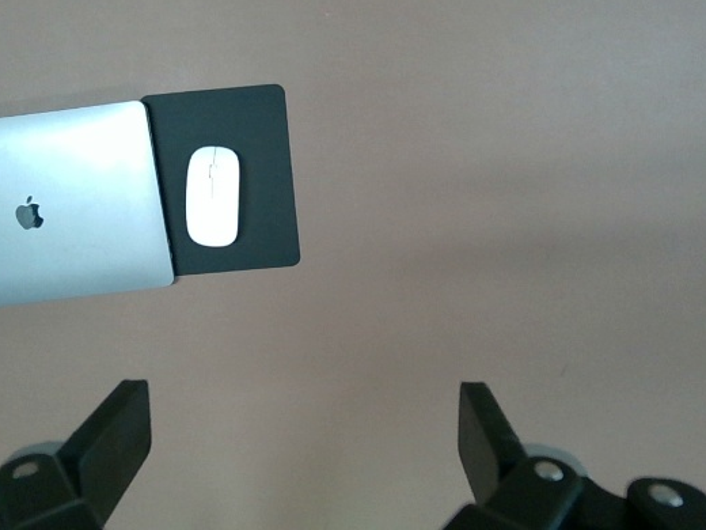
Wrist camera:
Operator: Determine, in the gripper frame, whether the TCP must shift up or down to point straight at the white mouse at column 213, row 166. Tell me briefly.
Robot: The gripper should go up.
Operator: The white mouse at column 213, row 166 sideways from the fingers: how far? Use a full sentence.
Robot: Centering the tool tip on the white mouse at column 213, row 166 calls for a sideways translation of 12.6 cm to the left.
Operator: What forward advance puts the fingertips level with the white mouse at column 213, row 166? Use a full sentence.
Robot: In the pointing direction, the distance still to close between the jaws and the white mouse at column 213, row 166 is 42.3 cm.
